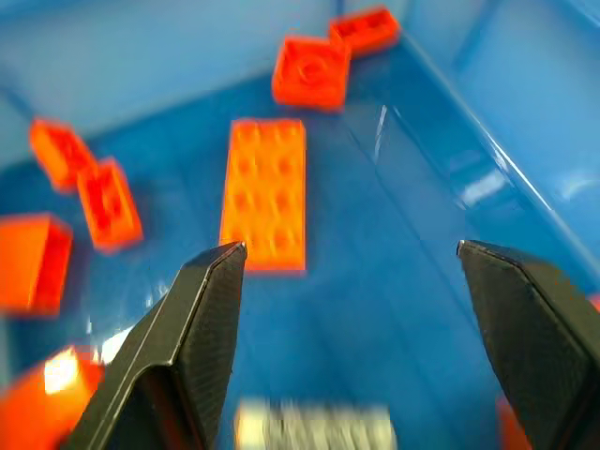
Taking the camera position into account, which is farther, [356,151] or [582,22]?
[356,151]

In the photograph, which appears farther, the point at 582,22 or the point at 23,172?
the point at 23,172

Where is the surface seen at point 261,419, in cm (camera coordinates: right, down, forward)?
(-1.1, 6.5, 12.2)

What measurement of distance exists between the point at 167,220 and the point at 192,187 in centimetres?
1.9

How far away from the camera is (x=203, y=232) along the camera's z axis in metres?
0.15

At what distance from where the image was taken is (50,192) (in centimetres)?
16.2

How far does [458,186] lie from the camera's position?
165 millimetres

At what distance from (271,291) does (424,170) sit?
89 millimetres

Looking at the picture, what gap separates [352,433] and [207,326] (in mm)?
80

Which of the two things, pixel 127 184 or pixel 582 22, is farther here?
pixel 127 184

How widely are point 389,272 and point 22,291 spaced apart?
0.14 meters

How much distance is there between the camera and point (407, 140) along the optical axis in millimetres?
176

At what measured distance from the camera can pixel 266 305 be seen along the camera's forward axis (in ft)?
0.46

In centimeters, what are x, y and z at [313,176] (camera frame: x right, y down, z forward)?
(0.8, -2.2, 16.6)

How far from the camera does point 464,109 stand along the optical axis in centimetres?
17.9

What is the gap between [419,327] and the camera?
5.48 inches

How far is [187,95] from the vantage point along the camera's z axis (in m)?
0.18

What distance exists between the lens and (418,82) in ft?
0.62

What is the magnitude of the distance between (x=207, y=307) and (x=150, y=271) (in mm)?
88

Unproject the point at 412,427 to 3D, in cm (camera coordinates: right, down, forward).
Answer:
(4.0, 6.9, 12.5)

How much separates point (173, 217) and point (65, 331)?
0.195ft
